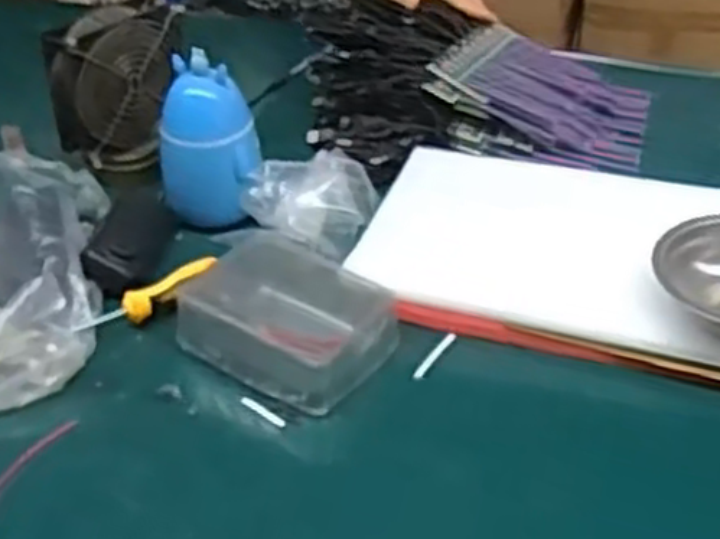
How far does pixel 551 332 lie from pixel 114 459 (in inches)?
12.52

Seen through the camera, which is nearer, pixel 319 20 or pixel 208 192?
pixel 208 192

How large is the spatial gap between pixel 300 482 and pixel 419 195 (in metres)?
0.29

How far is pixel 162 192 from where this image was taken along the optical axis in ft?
3.11

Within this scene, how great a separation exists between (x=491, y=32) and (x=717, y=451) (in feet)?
1.78

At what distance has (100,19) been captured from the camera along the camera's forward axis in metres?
0.93

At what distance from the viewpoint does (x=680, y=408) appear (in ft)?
2.45

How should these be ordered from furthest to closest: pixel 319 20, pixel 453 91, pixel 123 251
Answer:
1. pixel 319 20
2. pixel 453 91
3. pixel 123 251

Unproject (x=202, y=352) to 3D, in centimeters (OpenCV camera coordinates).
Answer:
(-11.4, 5.9, 77.7)

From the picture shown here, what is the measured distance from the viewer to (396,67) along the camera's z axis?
1011 millimetres

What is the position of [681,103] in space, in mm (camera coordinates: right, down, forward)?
(323, -168, 1065)

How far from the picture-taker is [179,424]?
0.73 meters

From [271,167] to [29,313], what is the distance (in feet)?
0.74

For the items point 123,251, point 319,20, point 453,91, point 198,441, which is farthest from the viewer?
point 319,20

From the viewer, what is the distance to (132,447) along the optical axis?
717mm

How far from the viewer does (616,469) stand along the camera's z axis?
2.423ft

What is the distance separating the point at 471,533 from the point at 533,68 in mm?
491

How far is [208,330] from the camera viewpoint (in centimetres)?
77.5

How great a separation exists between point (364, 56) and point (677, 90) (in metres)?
0.33

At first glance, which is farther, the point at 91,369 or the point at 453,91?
the point at 453,91

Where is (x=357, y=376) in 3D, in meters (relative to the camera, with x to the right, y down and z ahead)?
(-0.002, 0.075, 0.762)

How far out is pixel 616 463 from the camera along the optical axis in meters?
0.74

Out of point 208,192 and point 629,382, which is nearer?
point 629,382
